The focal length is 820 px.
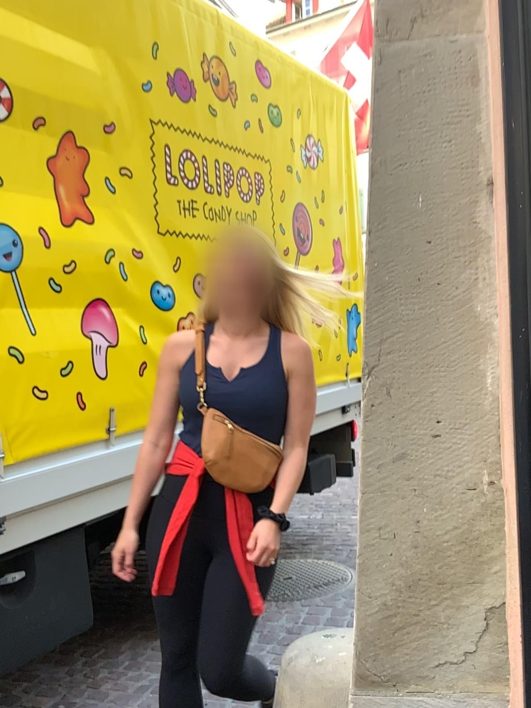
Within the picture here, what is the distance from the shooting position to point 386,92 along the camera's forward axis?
1182 millimetres

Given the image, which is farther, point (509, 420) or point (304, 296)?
point (304, 296)

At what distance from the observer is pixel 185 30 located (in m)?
3.53

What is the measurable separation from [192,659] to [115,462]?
1.04 meters

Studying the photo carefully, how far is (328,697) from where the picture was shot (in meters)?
1.79

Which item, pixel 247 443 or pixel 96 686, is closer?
pixel 247 443

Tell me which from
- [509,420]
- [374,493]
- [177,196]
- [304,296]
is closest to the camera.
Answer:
[509,420]

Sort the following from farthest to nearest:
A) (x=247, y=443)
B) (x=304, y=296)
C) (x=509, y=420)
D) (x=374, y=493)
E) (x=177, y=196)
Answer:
(x=177, y=196) > (x=304, y=296) > (x=247, y=443) > (x=374, y=493) > (x=509, y=420)

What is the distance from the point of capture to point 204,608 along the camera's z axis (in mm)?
2096

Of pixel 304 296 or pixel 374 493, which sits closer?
pixel 374 493

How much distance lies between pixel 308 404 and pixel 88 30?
1639mm

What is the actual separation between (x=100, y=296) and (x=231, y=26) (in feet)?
5.68

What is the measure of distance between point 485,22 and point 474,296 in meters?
0.38

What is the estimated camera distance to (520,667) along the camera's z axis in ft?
3.33

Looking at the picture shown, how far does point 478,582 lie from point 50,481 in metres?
1.84

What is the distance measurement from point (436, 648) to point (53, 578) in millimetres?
1875

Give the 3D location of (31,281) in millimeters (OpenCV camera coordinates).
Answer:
(-734, -227, 2612)

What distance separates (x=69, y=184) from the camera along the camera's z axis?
281cm

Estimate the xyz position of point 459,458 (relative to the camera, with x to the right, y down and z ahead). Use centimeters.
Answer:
(27, 15, 113)

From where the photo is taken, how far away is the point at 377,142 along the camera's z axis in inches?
47.0

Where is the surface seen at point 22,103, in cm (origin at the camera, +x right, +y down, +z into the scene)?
(-76, -78, 263)

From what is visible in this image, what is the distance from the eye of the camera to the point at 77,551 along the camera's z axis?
2834 mm

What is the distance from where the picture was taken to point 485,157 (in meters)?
1.13
